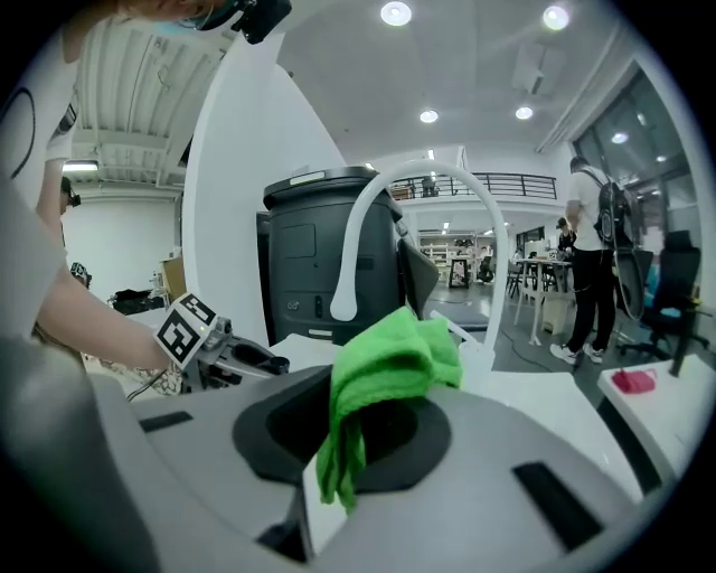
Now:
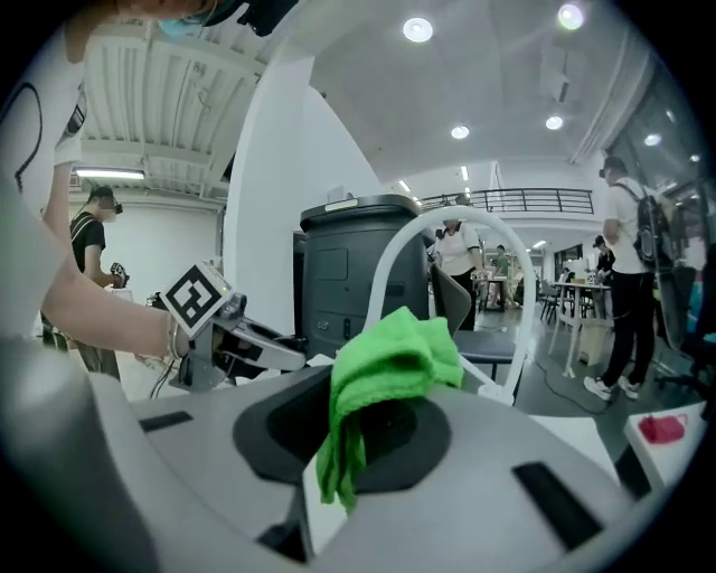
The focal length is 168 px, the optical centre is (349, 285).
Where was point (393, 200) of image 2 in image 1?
[361, 172]
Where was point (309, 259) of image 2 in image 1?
[274, 237]
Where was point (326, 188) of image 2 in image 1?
[289, 169]
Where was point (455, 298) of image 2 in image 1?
[425, 274]
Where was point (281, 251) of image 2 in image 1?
[244, 233]
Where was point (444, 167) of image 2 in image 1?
[411, 150]
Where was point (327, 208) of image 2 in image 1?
[292, 182]
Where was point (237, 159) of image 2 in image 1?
[195, 140]
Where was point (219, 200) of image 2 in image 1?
[177, 187]
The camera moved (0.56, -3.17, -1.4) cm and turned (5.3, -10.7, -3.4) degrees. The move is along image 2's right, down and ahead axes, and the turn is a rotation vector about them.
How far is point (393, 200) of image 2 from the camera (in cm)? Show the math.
Match in image 1: (361, 172)
Lens distortion: too large to triangulate
Depth by eye: about 50.8 cm
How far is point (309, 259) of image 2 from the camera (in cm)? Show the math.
Match in image 1: (274, 237)
Lens distortion: small
With the camera's turn undone = (274, 237) rotated by (-5.3, 10.7, 3.4) degrees = (313, 253)
Disparity in y = 253 - 259 = -6 px, too small to triangulate
Depth by eye: about 72.4 cm
